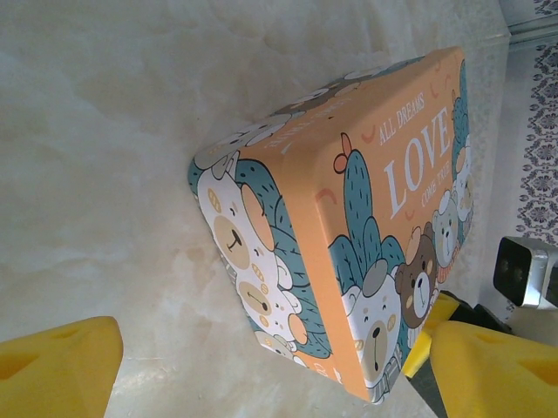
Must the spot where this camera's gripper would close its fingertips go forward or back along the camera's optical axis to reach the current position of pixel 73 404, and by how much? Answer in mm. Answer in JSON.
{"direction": "back", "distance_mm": 20}

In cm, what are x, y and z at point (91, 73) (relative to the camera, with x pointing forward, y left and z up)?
(12.3, 6.6, 5.0)

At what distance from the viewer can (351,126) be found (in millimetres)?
121

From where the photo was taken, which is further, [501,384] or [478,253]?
[478,253]

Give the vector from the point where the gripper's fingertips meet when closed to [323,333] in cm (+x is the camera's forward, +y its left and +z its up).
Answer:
(5.3, -2.1, -1.8)

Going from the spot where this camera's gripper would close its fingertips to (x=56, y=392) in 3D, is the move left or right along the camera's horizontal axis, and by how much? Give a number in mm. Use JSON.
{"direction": "left", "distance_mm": 45}

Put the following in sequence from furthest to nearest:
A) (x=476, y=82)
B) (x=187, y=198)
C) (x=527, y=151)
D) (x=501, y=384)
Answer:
(x=527, y=151)
(x=476, y=82)
(x=187, y=198)
(x=501, y=384)

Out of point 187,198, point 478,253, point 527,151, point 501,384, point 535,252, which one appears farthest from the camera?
point 527,151

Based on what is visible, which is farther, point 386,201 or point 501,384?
point 386,201

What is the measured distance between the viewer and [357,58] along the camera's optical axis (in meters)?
0.255

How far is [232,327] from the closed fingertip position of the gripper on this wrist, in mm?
98

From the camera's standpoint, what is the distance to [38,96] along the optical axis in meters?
0.112

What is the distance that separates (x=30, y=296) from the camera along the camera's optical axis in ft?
0.378

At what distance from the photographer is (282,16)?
193 millimetres

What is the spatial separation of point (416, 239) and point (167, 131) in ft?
0.427

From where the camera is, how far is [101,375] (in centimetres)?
8.6

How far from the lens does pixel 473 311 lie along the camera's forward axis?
257mm

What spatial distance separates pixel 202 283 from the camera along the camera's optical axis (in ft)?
0.551

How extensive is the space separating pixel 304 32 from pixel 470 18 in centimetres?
37.9

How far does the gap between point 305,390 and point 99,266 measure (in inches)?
6.92

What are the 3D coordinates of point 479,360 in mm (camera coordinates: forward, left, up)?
(74, -45, -32)

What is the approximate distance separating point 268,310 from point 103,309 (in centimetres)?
7.4

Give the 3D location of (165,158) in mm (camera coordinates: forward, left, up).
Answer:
(148, 47, 23)

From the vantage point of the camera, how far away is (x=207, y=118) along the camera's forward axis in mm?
162

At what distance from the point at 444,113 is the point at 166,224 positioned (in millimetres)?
158

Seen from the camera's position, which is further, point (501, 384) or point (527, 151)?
point (527, 151)

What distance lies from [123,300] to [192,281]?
3.3cm
